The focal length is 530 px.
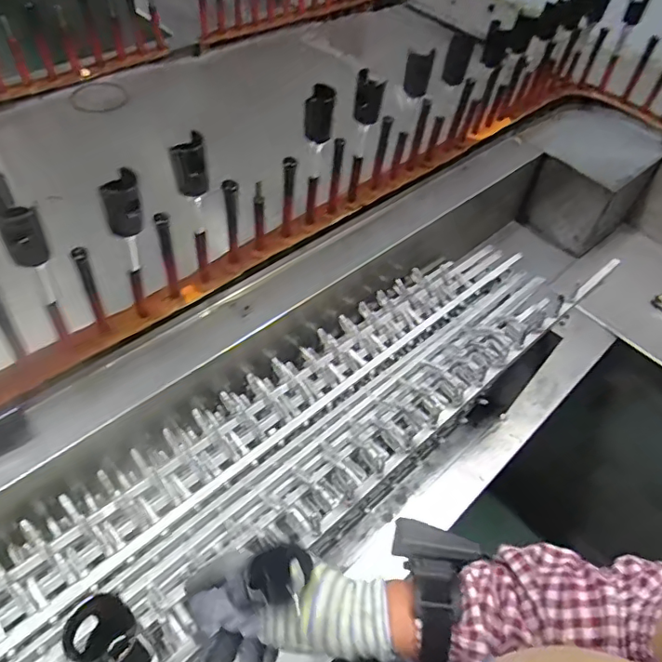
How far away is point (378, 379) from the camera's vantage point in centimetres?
83.3

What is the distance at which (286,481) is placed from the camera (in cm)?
72.6

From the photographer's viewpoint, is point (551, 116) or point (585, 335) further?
point (551, 116)

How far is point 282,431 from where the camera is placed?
74.8cm

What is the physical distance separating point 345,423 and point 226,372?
0.665 feet

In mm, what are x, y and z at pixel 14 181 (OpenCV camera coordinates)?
(-628, -296, 1052)

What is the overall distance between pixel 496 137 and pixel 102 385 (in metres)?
0.956

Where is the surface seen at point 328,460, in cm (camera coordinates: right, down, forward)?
(-0.3, 17.9, 73.2)

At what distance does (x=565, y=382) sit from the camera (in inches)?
39.67

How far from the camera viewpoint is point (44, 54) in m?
1.076

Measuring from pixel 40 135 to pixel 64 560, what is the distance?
83.3 centimetres

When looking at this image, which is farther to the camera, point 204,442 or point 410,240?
point 410,240

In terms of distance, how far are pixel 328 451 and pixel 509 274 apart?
51.6 centimetres

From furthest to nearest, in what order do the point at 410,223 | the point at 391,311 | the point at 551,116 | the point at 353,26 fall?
1. the point at 353,26
2. the point at 551,116
3. the point at 410,223
4. the point at 391,311

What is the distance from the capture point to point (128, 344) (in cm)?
73.2

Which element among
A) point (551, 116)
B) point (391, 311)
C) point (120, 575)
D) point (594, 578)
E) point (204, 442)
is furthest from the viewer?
point (551, 116)

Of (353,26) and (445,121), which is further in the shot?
(353,26)

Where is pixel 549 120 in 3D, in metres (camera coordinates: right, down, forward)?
(0.501, -0.482, 1.214)

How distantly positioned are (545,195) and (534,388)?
461mm

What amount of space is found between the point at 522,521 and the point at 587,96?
3.686ft

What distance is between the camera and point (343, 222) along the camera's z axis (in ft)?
3.122

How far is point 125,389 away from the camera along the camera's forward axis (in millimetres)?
736

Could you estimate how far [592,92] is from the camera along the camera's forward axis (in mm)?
1256
